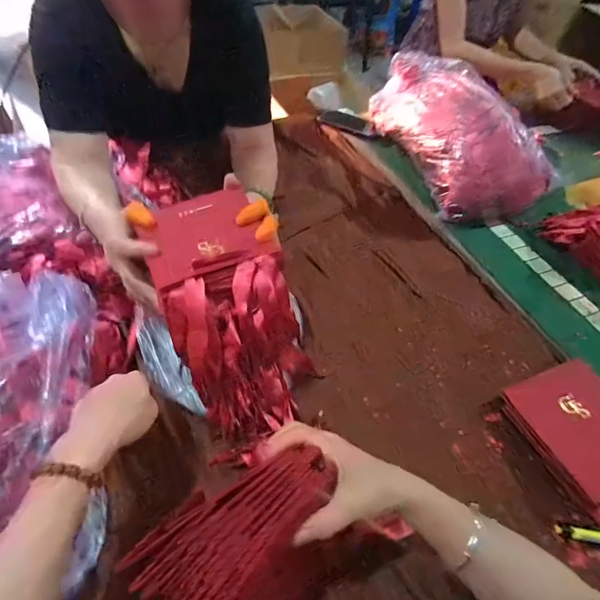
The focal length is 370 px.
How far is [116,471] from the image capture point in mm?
424

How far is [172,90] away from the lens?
2.193 feet

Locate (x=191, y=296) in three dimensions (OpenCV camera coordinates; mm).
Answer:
(-110, -5, 374)

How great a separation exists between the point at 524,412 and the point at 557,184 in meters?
0.483

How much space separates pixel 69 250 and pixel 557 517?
725 millimetres

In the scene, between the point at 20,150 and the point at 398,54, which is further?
the point at 398,54

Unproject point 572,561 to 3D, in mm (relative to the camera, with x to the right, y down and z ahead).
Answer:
(281, 266, 422)

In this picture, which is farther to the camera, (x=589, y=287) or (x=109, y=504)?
(x=589, y=287)

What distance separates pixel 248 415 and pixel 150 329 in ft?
0.565

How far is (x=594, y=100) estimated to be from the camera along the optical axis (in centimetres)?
92.5

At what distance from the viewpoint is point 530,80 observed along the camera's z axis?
3.504ft

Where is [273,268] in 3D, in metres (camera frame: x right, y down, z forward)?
(-0.029, -0.037, 0.406)

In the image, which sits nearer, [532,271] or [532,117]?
[532,271]

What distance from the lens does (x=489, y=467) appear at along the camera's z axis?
0.470 metres

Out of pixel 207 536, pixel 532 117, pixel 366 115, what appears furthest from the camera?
pixel 532 117

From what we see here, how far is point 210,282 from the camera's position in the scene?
1.256 feet

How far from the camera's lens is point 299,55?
144.8cm

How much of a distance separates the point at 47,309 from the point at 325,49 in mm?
1541

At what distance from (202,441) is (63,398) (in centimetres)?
15.7

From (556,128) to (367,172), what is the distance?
2.221 ft

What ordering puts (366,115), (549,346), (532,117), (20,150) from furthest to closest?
1. (532,117)
2. (366,115)
3. (20,150)
4. (549,346)

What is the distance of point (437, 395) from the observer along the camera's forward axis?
511 millimetres

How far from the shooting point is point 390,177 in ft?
2.520
